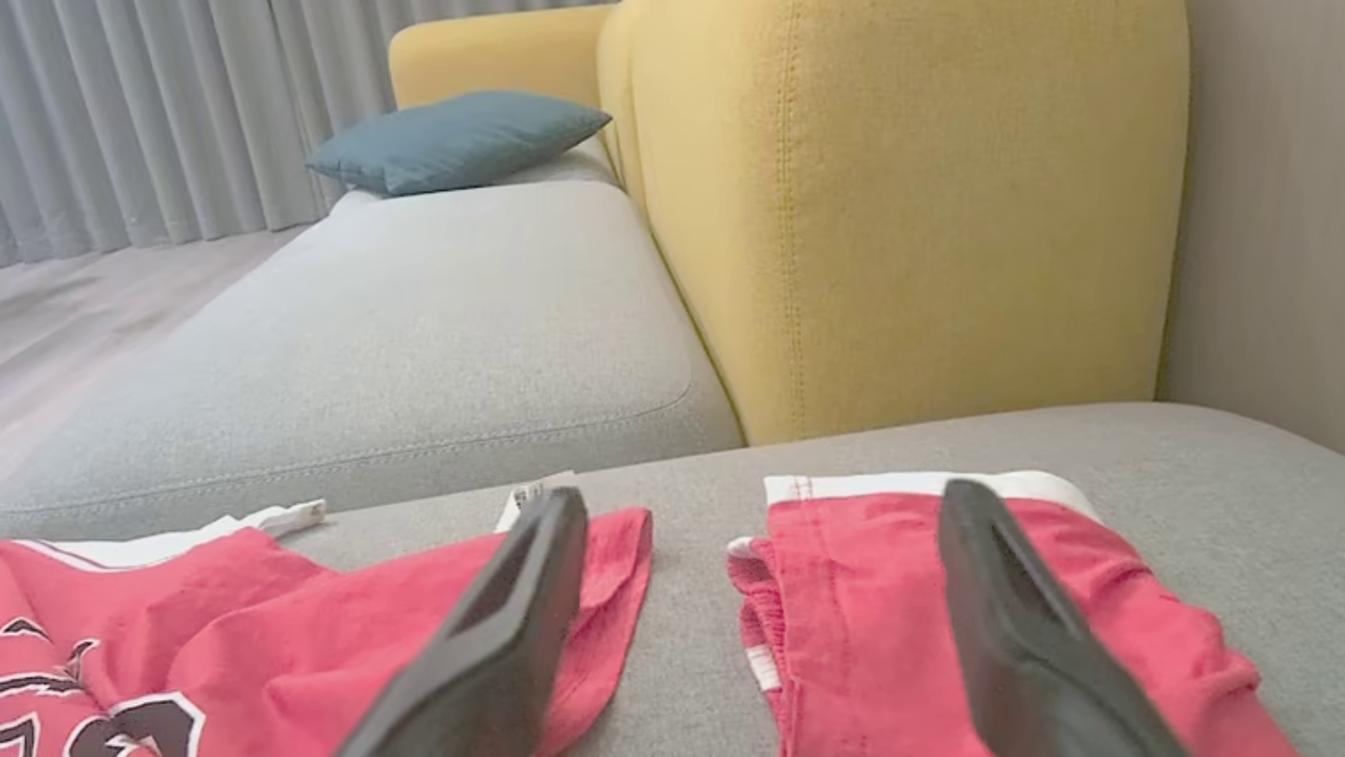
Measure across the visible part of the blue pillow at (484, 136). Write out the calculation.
Real size ~ 52.0 cm
Edge pixels: (328, 174), (593, 110)
Apparent size = sqrt((593 - 328)**2 + (174 - 110)**2) = 273 px
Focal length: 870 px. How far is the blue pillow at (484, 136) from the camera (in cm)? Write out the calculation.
Distance from the camera = focal length * real size / apparent size = 870 * 52.0 / 273 = 165.7 cm
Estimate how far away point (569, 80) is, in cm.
261.8
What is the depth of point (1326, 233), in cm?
51.4
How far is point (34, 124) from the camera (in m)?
3.165
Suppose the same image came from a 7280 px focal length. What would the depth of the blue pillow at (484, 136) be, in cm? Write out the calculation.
Distance from the camera = focal length * real size / apparent size = 7280 * 52.0 / 273 = 1386.7 cm
